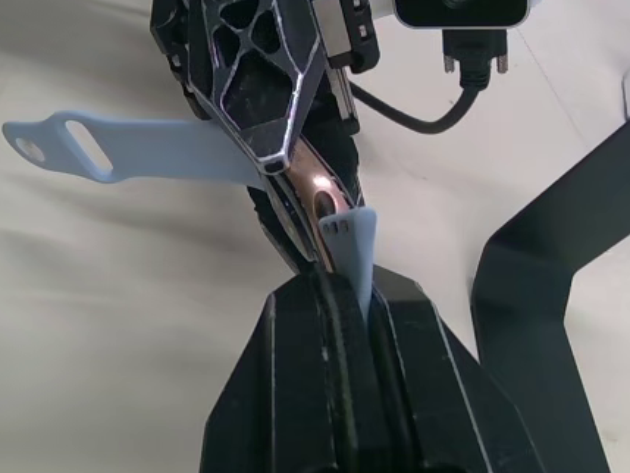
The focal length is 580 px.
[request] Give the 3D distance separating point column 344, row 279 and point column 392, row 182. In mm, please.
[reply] 216 mm
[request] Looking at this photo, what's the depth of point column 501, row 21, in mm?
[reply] 168 mm
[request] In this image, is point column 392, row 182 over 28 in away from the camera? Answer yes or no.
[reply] No
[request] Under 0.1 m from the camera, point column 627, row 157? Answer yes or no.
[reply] No
